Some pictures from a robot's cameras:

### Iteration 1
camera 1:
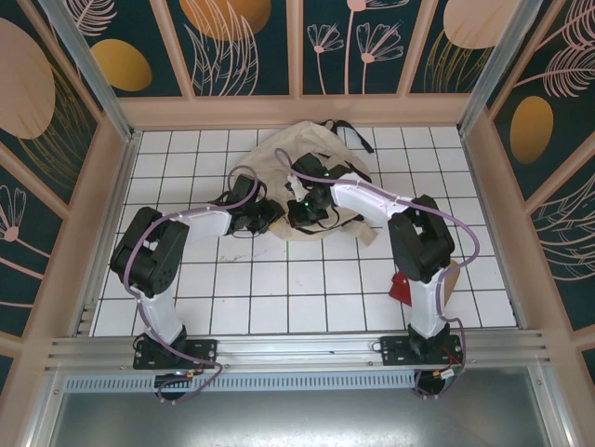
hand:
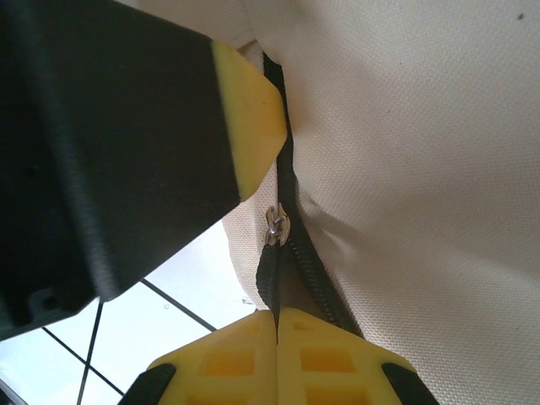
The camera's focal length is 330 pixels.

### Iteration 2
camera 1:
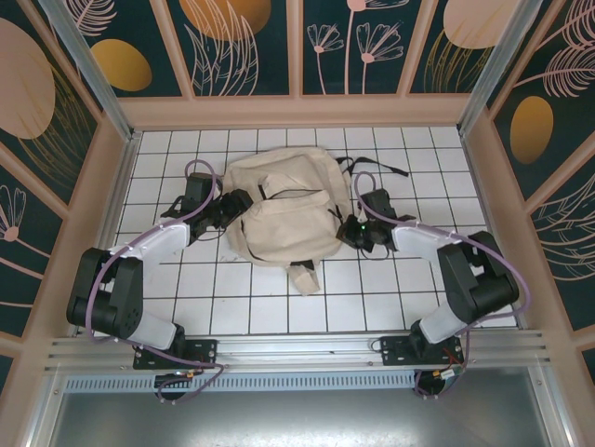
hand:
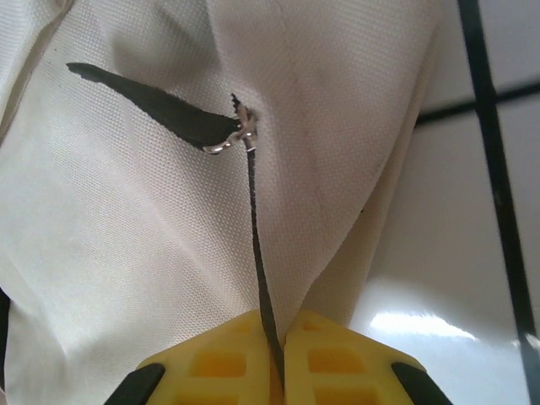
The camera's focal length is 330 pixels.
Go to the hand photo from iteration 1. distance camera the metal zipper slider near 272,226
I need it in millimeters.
Maybe 138 millimetres.
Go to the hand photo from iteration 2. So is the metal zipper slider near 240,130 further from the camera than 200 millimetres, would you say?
No
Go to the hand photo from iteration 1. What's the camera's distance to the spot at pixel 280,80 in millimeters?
It's about 135 millimetres away.
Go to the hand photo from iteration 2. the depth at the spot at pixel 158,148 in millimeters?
The camera is 99 millimetres from the spot at pixel 158,148.
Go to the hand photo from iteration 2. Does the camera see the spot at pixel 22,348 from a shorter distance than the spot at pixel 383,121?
No
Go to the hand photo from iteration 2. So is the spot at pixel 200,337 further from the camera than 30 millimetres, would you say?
Yes
